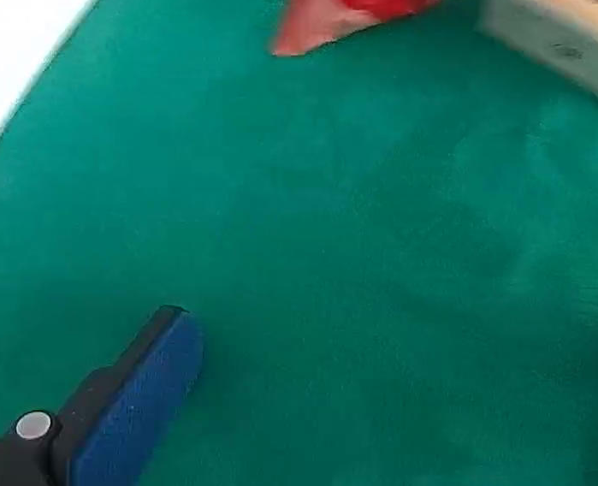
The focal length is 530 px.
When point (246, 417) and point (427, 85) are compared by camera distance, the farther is point (427, 85).
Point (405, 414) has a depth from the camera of 0.105 meters.
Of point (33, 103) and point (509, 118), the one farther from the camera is point (33, 103).
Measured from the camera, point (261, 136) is 0.137 meters away.
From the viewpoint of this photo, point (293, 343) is 0.115 meters away.
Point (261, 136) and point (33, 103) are 0.085 meters apart.
